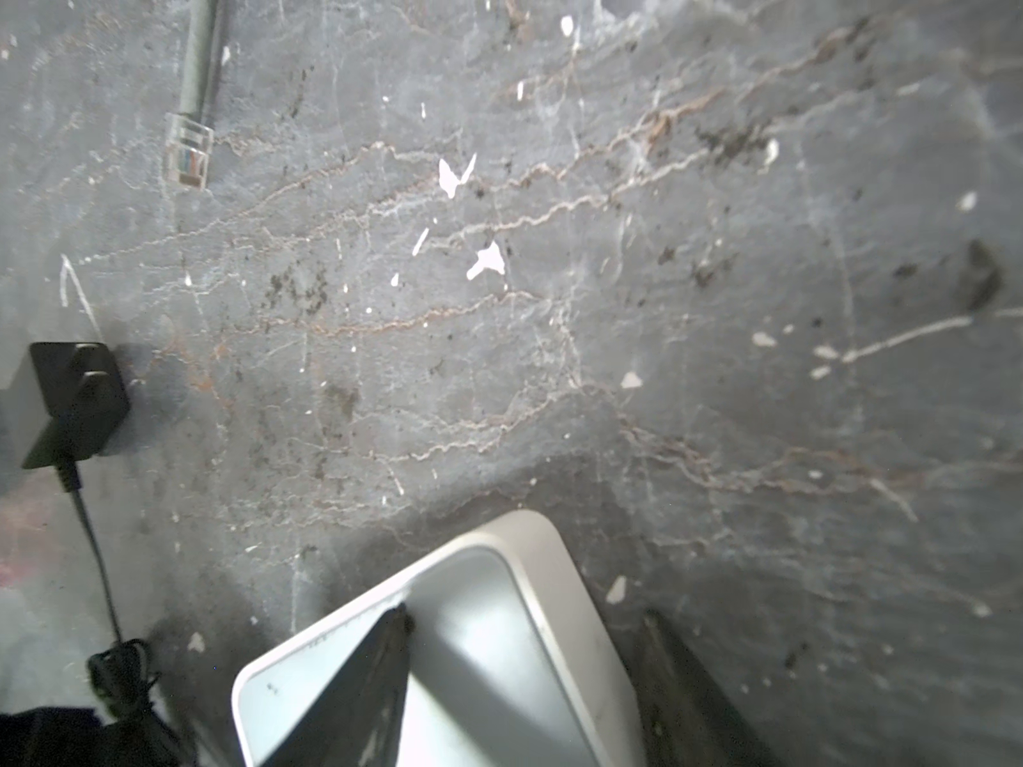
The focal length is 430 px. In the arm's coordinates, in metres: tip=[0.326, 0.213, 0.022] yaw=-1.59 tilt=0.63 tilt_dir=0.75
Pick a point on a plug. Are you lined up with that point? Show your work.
Plug: pixel (66, 397)
Going straight down, the gripper lands at: (520, 630)
Error right in the image ≈ -0.209 m
Error up in the image ≈ 0.043 m
Image right, in the arm's axes = (cos(yaw), sin(yaw)) = (cos(-1.59), sin(-1.59)) = (-0.019, -1.000)
Image up, in the arm's axes = (-sin(yaw), cos(yaw)) = (1.000, -0.019)
Move = error right × image right + error up × image up = -0.209 × (-0.019, -1.000) + 0.043 × (1.000, -0.019) = (0.047, 0.208) m
New position = tip + move = (0.326, 0.213) + (0.047, 0.208) = (0.373, 0.421) m
Length of the move = √(0.047² + 0.208²) = 0.213 m
Lined up (within 0.02 m)? 0.213 ≥ 0.02, so no
